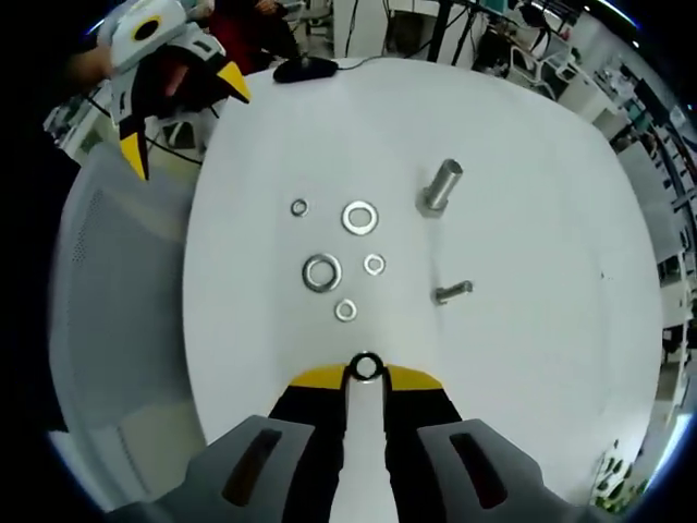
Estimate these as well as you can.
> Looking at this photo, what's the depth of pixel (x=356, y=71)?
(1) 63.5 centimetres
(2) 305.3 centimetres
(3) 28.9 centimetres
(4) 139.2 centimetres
(3) 28.9 centimetres
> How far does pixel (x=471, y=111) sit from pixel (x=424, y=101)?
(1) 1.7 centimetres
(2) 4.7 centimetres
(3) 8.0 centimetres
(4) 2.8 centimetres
(3) 8.0 centimetres
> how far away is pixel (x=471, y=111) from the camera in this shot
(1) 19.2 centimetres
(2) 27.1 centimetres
(2) 27.1 centimetres
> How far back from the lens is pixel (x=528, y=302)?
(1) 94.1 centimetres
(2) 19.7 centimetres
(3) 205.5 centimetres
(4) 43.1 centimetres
(2) 19.7 centimetres
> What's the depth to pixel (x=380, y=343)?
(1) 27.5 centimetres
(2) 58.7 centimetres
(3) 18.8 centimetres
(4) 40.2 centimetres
(3) 18.8 centimetres
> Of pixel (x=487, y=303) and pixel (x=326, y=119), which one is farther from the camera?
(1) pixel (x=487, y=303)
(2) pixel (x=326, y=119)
(2) pixel (x=326, y=119)
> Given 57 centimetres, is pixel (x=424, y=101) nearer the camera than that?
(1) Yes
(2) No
(1) Yes
